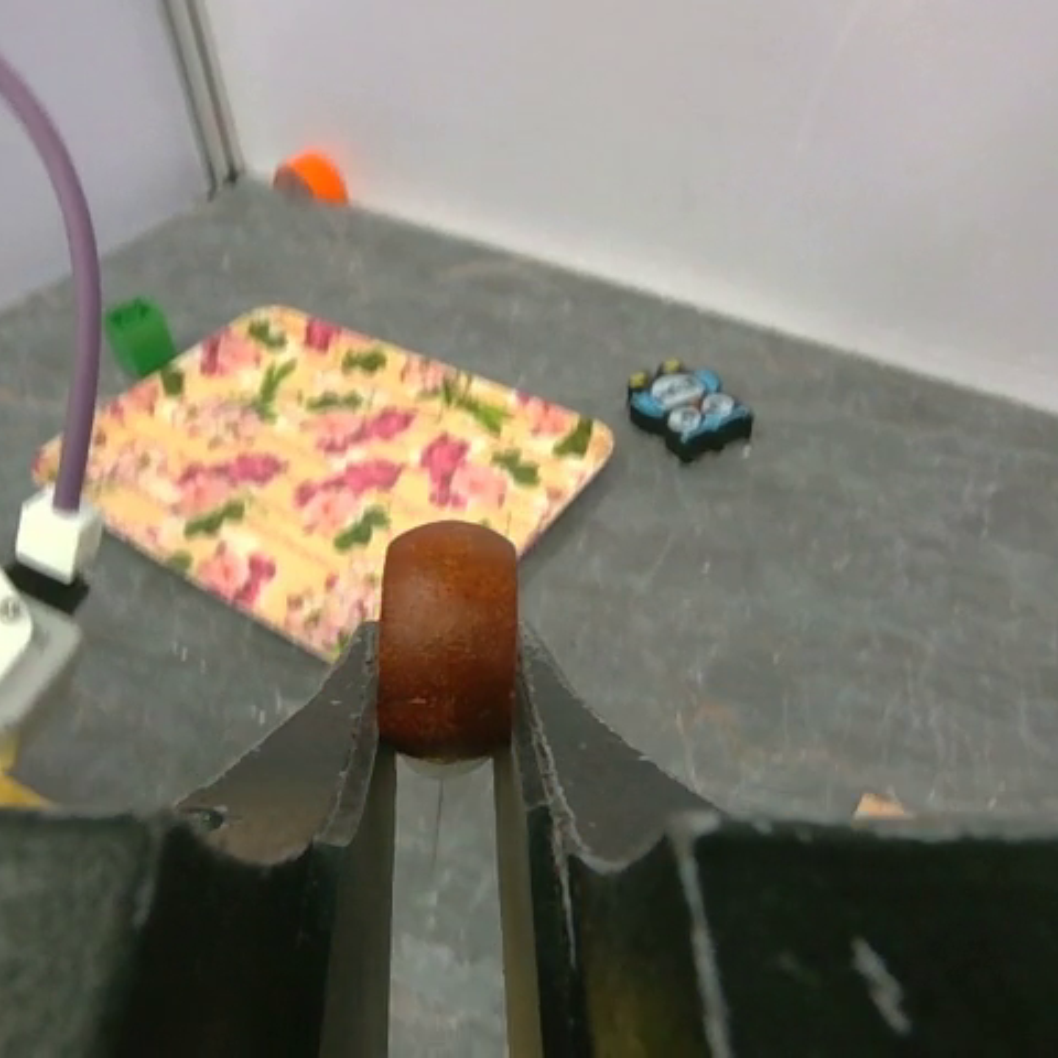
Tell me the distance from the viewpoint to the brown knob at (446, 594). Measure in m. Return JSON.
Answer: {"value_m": 0.097}
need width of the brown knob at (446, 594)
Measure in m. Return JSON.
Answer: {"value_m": 0.014}
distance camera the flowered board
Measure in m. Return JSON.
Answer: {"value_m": 0.578}
